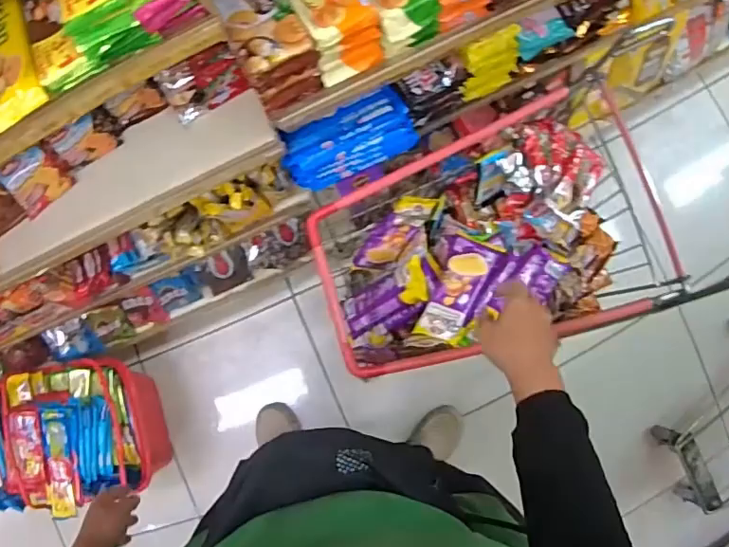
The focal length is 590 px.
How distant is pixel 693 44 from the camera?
100.0 centimetres

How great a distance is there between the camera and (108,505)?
51.6 centimetres

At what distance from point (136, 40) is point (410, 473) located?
0.407 meters

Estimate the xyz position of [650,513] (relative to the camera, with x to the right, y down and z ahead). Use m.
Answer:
(0.624, 0.523, 1.067)

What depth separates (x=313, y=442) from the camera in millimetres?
445

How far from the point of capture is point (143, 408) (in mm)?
1060

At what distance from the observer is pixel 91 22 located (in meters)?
0.364

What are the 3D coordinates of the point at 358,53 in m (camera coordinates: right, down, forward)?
(-0.002, -0.213, 0.542)

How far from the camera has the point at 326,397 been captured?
4.039ft

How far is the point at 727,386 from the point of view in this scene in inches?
42.32

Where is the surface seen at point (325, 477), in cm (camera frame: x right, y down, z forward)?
(-2.6, 15.7, 42.9)

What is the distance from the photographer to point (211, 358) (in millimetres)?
1258

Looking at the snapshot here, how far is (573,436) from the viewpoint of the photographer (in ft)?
1.461
